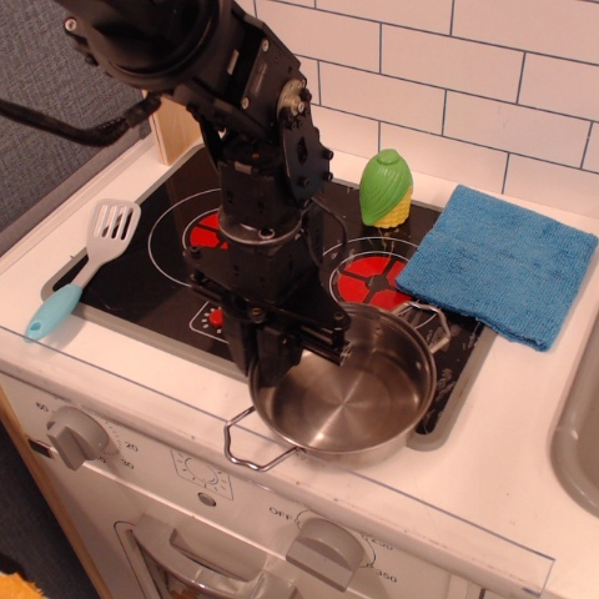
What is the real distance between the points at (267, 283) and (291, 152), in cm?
7.8
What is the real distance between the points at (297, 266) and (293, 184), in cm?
6.5
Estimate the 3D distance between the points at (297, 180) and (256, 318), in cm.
10.1
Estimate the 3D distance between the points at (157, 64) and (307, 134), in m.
0.106
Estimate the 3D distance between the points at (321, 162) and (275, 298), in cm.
7.3
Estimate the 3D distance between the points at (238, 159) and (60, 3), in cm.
12.8
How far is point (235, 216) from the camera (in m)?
0.356
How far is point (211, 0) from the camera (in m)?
0.228
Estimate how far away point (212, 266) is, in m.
0.402
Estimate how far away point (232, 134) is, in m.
0.353
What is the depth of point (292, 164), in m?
0.325
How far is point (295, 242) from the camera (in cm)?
37.5
